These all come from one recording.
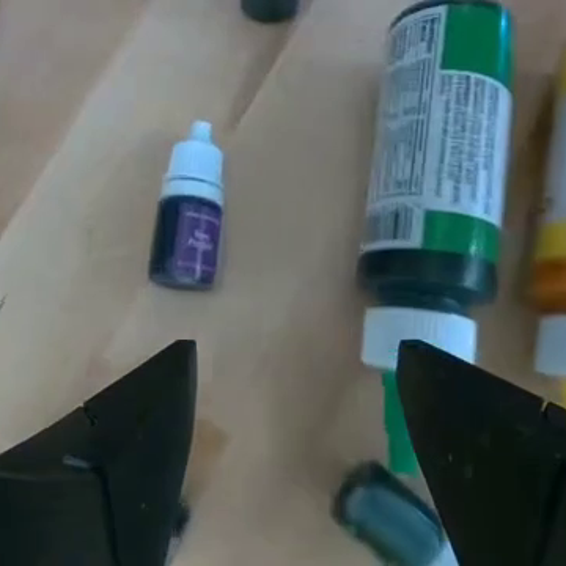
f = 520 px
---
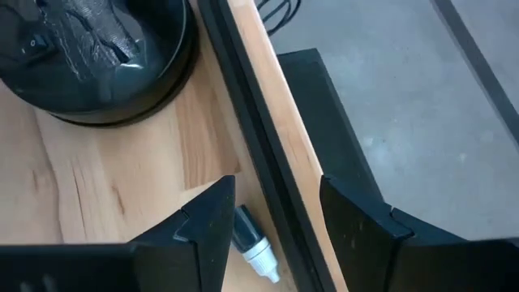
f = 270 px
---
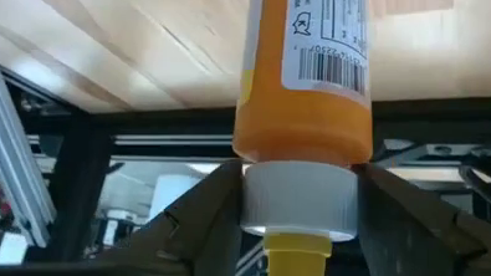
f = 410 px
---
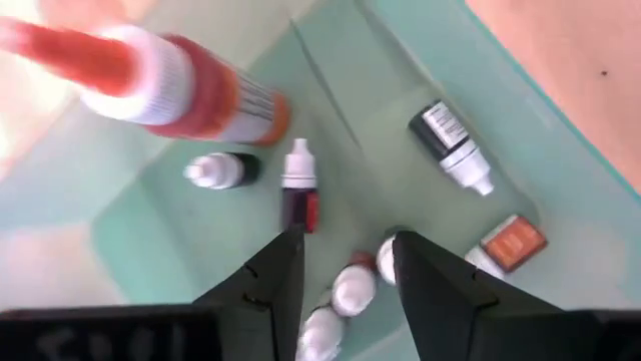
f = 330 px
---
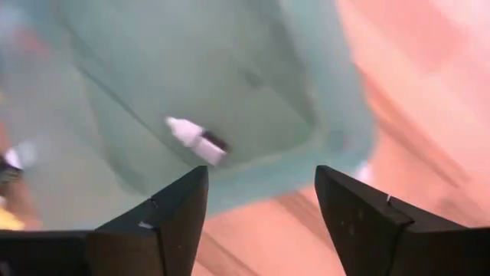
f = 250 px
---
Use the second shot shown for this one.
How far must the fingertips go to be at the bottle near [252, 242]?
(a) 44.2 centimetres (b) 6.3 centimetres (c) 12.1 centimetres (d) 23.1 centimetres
b
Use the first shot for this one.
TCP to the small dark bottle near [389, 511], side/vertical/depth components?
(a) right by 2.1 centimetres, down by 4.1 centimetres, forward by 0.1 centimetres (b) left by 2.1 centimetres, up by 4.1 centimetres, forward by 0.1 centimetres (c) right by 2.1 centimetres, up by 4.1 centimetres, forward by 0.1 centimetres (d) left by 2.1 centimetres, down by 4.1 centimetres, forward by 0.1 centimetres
a
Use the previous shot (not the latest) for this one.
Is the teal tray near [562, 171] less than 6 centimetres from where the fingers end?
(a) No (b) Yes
a
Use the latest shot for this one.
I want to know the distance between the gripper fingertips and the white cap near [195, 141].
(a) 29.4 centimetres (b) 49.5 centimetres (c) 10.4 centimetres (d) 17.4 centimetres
c
